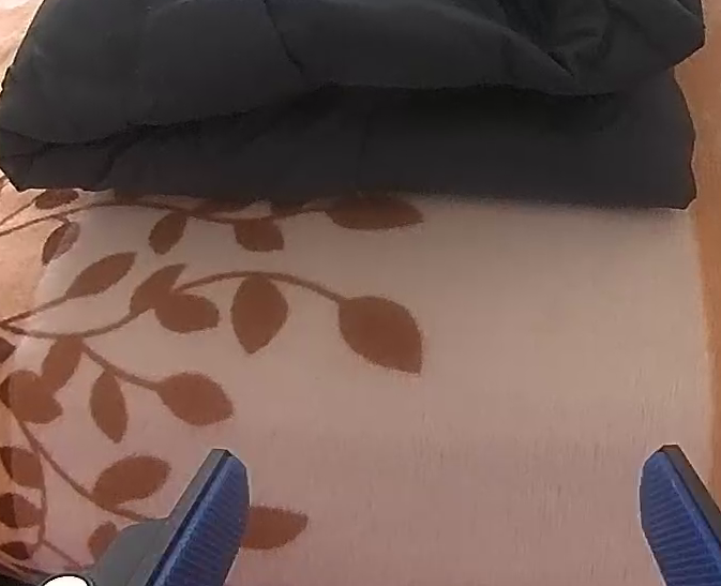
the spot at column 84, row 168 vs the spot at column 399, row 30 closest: The spot at column 399, row 30
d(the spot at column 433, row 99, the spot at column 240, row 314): 98 mm
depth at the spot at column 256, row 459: 209 mm
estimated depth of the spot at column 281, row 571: 207 mm
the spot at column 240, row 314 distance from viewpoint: 229 mm
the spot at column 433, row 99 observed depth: 214 mm
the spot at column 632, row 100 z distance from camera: 205 mm
